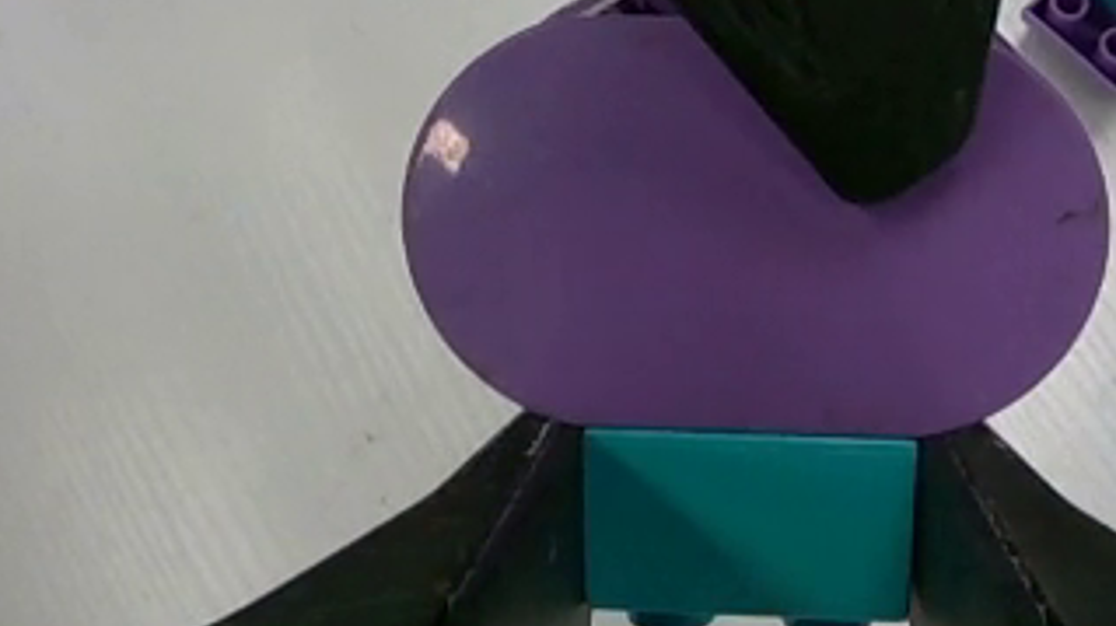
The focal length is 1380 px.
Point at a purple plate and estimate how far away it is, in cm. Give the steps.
Pixel: (631, 250)
Edge pixels: (403, 213), (1106, 239)
Size in the image = √((1106 − 403)² + (239 − 213)²) = 703 px
Real size ≈ 6.2 cm
Depth = focal length × real size / size in the image = 1380 × 6.2 / 703 = 12.2 cm
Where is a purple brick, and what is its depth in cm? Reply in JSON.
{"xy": [1065, 12], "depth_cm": 33.9}
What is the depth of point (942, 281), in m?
0.12
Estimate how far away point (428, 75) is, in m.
0.35
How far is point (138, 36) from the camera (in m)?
0.36
